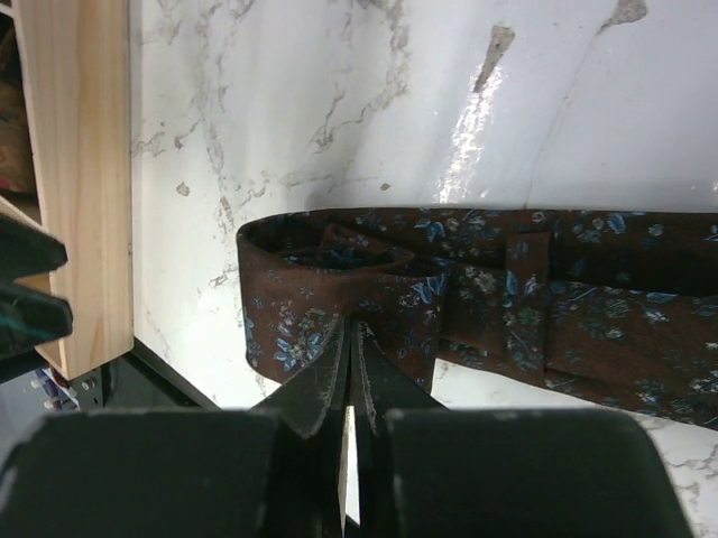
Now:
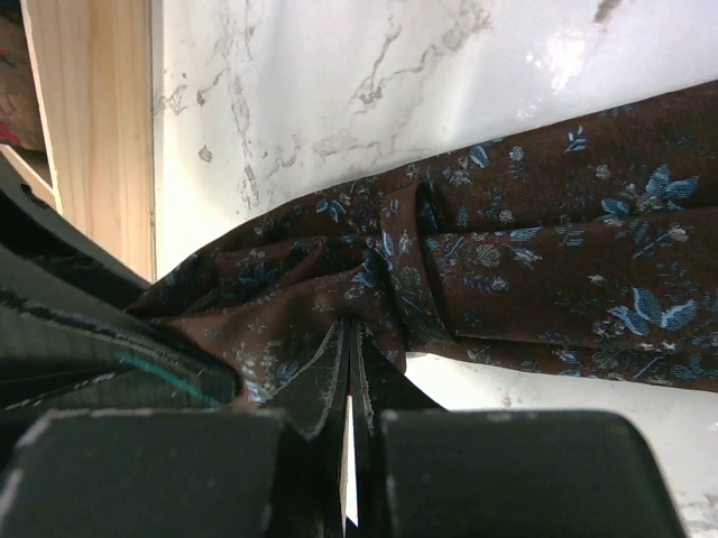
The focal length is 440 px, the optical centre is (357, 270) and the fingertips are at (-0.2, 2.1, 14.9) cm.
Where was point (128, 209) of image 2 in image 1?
[108, 240]
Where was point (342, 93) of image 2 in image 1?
[302, 138]
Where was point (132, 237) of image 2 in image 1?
[112, 265]
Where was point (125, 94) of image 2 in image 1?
[107, 141]
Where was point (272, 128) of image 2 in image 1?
[243, 166]
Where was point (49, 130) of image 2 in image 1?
[43, 181]
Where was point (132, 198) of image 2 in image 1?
[112, 231]
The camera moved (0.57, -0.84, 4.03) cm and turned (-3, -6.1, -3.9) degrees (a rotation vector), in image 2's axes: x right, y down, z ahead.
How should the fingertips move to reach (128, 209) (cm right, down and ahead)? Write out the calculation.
In image 1: (108, 240)
Lens distortion: small
Corrected for the turn = (108, 240) rotated by (3, 6.1, 3.9) degrees = (169, 204)
Shift in x = 169 - 128 = 41 px
Pixels from centre = 169 - 357 = -188 px
Depth = (focal length * move right - pixels from centre * move ahead) / shift = (440 * 0.57 - (-188) * 4.03) / 41 = (250.8 - (-757.64)) / 41 = 1008.44 / 41 = 24.6 cm
Right of the camera = (x - centre x) * depth / focal length = (128 - 357) * 24.6 / 440 = -12.8 cm
Down from the camera = (y - centre y) * depth / focal length = (209 - 270) * 24.6 / 440 = -3.4 cm
Offset = (right, down, depth) - fingertips = (-12.8, -3.4, 24.6) - (-0.2, 2.1, 14.9) = (-12.6, -5.5, 9.7) cm
Would the fingertips close on that exact spot? no
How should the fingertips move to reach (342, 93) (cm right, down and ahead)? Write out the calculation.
In image 1: (302, 138)
Lens distortion: small
Corrected for the turn = (302, 138) rotated by (3, 6.1, 3.9) degrees = (359, 112)
Shift in y = 112 - 93 = 19 px
Pixels from centre = 112 - 270 = -158 px
Depth = (focal length * move down - pixels from centre * move ahead) / shift = (440 * (-0.84) - (-158) * 4.03) / 19 = (-369.6 - (-636.74)) / 19 = 267.14 / 19 = 14.1 cm
Right of the camera = (x - centre x) * depth / focal length = (342 - 357) * 14.1 / 440 = -0.5 cm
Down from the camera = (y - centre y) * depth / focal length = (93 - 270) * 14.1 / 440 = -5.7 cm
Offset = (right, down, depth) - fingertips = (-0.5, -5.7, 14.1) - (-0.2, 2.1, 14.9) = (-0.3, -7.8, -0.8) cm
Would the fingertips close on that exact spot? no
